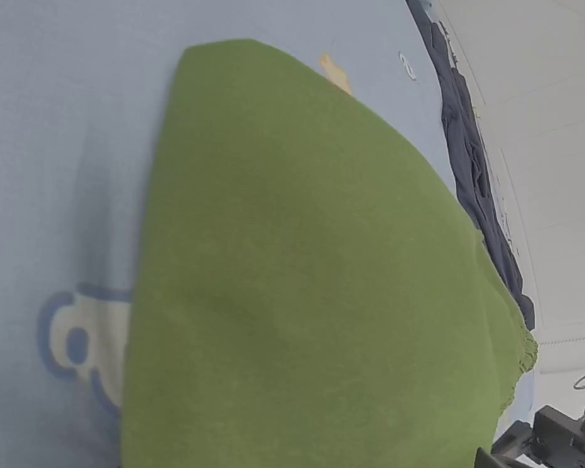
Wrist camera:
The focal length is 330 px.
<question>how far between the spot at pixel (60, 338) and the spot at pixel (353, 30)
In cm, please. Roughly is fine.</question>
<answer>Approx. 31 cm</answer>
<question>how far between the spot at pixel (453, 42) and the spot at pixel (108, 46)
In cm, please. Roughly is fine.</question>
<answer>Approx. 115 cm</answer>
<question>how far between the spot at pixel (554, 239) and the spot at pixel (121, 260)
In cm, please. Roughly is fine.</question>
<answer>Approx. 91 cm</answer>
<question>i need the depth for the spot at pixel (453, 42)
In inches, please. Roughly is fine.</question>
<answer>Approx. 36 in</answer>
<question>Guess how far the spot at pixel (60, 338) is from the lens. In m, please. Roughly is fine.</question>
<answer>Approx. 0.06 m</answer>
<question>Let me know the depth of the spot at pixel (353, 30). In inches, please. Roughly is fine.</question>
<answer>Approx. 11 in</answer>
